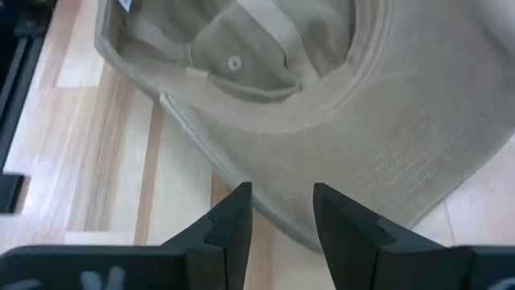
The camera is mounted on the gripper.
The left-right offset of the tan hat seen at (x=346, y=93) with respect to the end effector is 4.1 centimeters to the right.
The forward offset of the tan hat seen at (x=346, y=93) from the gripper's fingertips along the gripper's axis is 5.9 centimeters.
